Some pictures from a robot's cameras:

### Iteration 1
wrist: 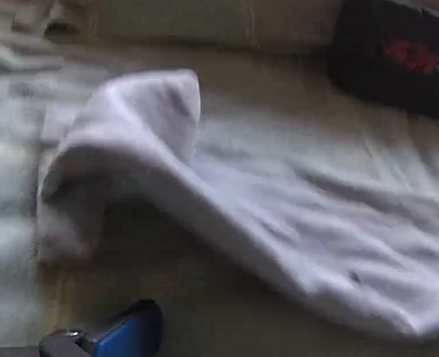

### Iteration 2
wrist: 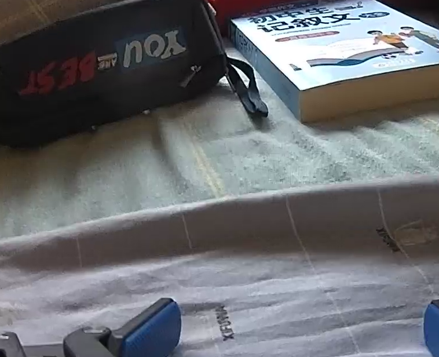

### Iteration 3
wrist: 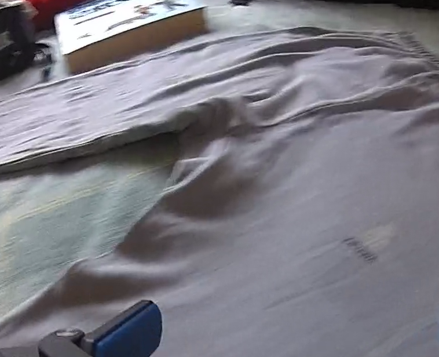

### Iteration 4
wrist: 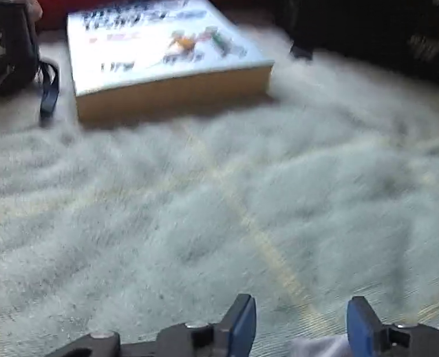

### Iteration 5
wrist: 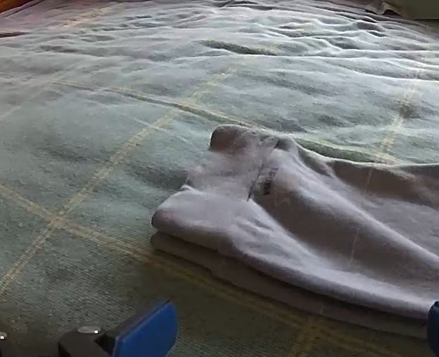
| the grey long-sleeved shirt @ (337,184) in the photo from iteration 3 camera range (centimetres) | 24.9 |
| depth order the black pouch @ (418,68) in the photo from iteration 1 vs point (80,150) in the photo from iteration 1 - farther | black pouch @ (418,68) in the photo from iteration 1 |
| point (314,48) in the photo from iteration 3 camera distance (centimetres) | 43.6 |
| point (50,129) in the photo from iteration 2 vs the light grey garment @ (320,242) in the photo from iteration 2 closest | light grey garment @ (320,242) in the photo from iteration 2 |
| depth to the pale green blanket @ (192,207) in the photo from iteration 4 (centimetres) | 27.2 |
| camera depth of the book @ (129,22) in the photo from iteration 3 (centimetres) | 52.8 |
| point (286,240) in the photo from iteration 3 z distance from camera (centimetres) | 22.2 |
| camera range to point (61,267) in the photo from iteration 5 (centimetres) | 21.5 |
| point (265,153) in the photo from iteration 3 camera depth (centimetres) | 28.0 |
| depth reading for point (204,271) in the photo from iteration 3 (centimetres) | 21.5 |
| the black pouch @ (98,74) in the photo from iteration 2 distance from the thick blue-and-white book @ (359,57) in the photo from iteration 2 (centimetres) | 21.2 |
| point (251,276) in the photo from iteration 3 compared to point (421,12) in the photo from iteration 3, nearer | point (251,276) in the photo from iteration 3 |
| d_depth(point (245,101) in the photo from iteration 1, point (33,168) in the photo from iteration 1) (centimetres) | 9.9 |
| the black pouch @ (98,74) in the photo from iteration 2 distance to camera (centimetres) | 33.7 |
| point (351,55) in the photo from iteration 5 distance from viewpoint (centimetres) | 44.5 |
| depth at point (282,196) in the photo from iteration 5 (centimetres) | 22.8 |
